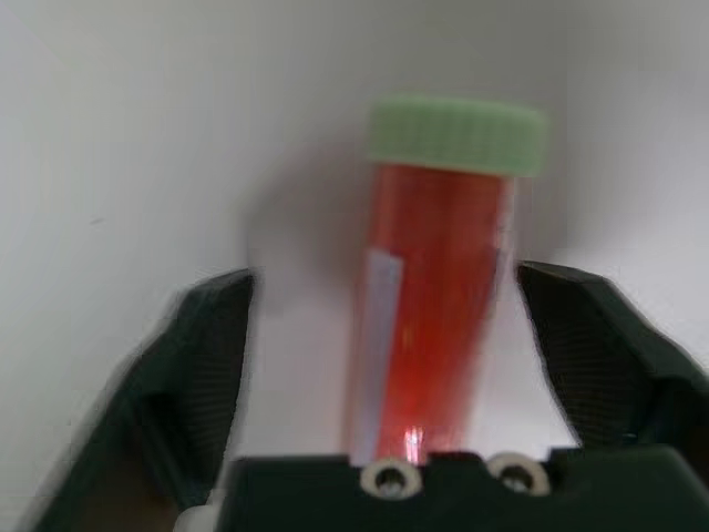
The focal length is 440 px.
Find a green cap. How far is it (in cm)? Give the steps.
Pixel: (447, 133)
Edge pixels: (454, 169), (462, 100)
Size in the image = sqrt((462 - 454)**2 + (169 - 100)**2) = 69 px
Physical size ~ 1.2 cm
Distance = focal length * physical size / size in the image = 440 * 1.2 / 69 = 7.7 cm
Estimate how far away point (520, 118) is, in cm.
8.1
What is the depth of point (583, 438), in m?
0.078
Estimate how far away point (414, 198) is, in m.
0.085
